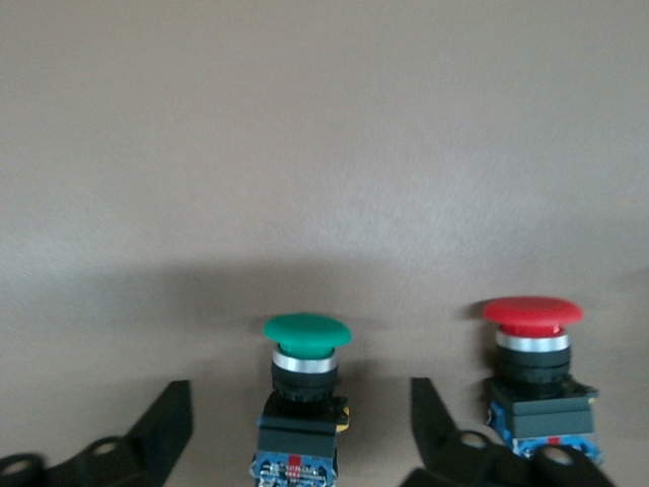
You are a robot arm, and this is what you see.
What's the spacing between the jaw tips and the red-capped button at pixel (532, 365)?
9.6 centimeters away.
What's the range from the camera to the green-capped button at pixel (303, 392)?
Approximately 16.3 centimeters.
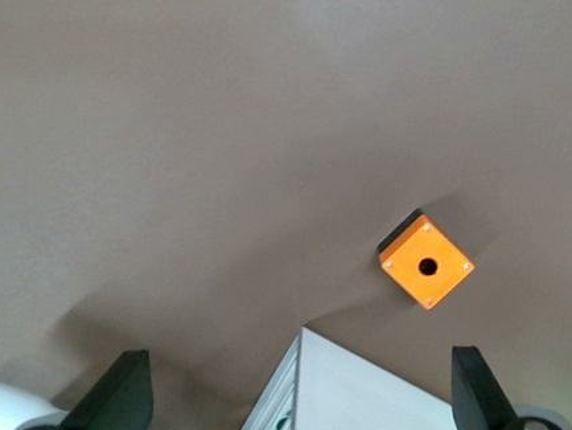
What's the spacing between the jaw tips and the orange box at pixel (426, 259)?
42.9 centimeters away.
